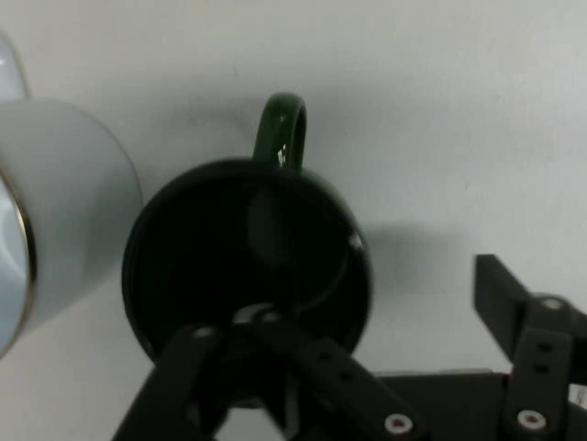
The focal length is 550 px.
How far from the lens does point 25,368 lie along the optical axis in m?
0.30

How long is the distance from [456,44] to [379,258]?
0.10 m

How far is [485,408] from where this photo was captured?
0.348 ft

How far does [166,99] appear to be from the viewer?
0.842ft

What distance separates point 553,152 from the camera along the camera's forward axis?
235 millimetres

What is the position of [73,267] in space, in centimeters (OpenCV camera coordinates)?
(-8.4, 1.8, 21.2)

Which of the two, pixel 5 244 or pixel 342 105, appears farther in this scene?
pixel 5 244

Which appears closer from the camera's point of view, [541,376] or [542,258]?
[541,376]

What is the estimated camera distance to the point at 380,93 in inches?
9.49

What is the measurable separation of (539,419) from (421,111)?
0.551 feet

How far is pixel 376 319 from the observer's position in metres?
0.27

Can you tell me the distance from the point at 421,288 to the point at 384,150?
0.219ft

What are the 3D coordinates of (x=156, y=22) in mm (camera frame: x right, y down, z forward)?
(-61, -88, 250)

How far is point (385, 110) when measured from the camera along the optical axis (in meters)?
0.24

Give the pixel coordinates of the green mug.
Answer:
[249, 258]

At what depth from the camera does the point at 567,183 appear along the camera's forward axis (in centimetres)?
23.7

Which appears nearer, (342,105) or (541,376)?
(541,376)

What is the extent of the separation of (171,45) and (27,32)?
0.07 meters
